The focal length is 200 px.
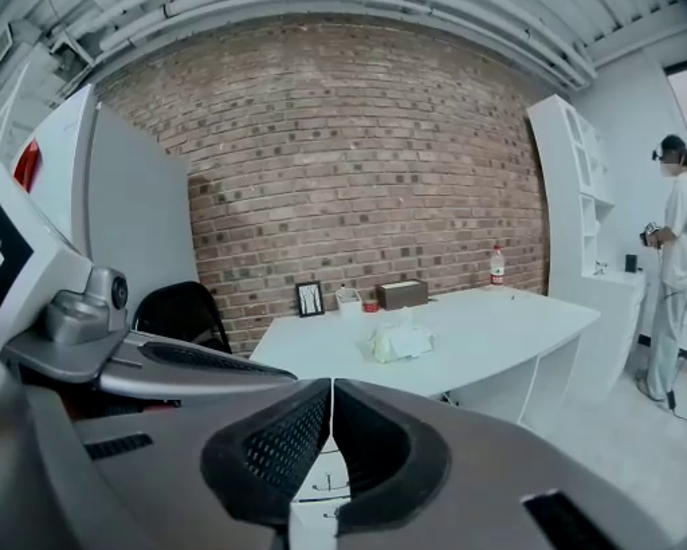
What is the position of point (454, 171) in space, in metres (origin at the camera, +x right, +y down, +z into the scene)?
(0.574, -0.543, 0.924)

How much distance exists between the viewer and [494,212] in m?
0.986

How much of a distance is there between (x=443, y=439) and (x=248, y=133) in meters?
1.097

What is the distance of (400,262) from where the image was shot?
93.9cm

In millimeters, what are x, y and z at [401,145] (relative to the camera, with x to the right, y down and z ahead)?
(282, -624, 872)

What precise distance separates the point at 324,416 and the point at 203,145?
1.134 metres

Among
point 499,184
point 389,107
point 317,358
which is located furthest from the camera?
point 499,184

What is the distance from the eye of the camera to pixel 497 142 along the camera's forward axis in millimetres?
941

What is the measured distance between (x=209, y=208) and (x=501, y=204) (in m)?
1.526

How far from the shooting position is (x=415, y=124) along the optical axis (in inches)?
34.09

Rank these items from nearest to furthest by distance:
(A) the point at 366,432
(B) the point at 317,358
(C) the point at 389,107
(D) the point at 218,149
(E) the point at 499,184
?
1. (A) the point at 366,432
2. (B) the point at 317,358
3. (D) the point at 218,149
4. (C) the point at 389,107
5. (E) the point at 499,184

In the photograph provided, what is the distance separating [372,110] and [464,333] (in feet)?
3.384

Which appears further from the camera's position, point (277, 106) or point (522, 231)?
point (522, 231)

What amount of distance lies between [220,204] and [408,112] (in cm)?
101.1

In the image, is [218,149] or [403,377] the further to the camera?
[218,149]

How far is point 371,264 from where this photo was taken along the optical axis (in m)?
0.921

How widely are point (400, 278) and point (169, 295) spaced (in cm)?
91.5

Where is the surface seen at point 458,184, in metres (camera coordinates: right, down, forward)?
(0.596, -0.474, 0.936)

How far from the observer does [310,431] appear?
0.259 feet

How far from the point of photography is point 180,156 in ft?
2.379

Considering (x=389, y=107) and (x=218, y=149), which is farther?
(x=389, y=107)

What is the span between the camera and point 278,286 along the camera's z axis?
34.36 inches

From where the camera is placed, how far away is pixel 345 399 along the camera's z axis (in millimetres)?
87
